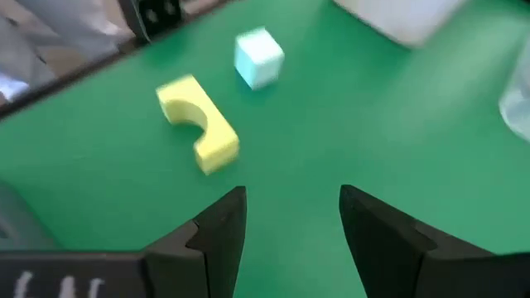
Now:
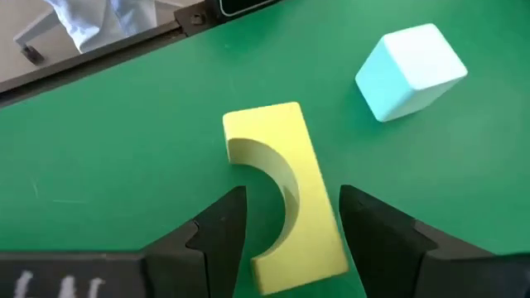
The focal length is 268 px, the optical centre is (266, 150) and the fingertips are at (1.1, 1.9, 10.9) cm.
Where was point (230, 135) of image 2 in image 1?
[164, 99]
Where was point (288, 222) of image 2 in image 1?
[205, 132]
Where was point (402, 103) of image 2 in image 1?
[256, 74]
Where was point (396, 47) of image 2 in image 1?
[242, 42]
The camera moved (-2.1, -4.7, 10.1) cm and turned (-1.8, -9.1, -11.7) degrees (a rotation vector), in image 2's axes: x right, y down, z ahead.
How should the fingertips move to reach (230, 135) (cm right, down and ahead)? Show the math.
In image 1: (164, 99)
Lens distortion: small
Without the rotation = (164, 99) rotated by (1.8, 9.1, 11.7) degrees = (222, 78)
Shift in y = 78 - 135 = -57 px
Pixels from centre = 78 - 150 = -72 px
Depth = (focal length * move down - pixels from centre * move ahead) / shift = (268 * (-4.7) - (-72) * 10.1) / (-57) = (-1259.6 - (-727.2)) / (-57) = -532.4 / (-57) = 9.3 cm
Right of the camera = (x - centre x) * depth / focal length = (230 - 266) * 9.3 / 268 = -1.2 cm
Down from the camera = (y - centre y) * depth / focal length = (135 - 150) * 9.3 / 268 = -0.5 cm
Offset = (right, down, depth) - fingertips = (-1.2, -0.5, 9.3) - (1.1, 1.9, 10.9) = (-2.3, -2.4, -1.6) cm
Between the fingers? no
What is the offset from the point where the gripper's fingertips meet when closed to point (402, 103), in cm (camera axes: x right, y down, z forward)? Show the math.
In image 1: (256, 74)
Lens distortion: small
Without the rotation = (256, 74) rotated by (1.8, 9.1, 11.7) degrees = (315, 68)
Shift in x = 315 - 402 = -87 px
Pixels from centre = 315 - 266 = 49 px
Depth = (focal length * move right - pixels from centre * move ahead) / shift = (268 * (-2.1) - 49 * 10.1) / (-87) = (-562.8 - 494.9) / (-87) = -1057.7 / (-87) = 12.2 cm
Right of the camera = (x - centre x) * depth / focal length = (402 - 266) * 12.2 / 268 = 6.2 cm
Down from the camera = (y - centre y) * depth / focal length = (103 - 150) * 12.2 / 268 = -2.1 cm
Offset = (right, down, depth) - fingertips = (6.2, -2.1, 12.2) - (1.1, 1.9, 10.9) = (5.1, -4.0, 1.3) cm
Between the fingers? no
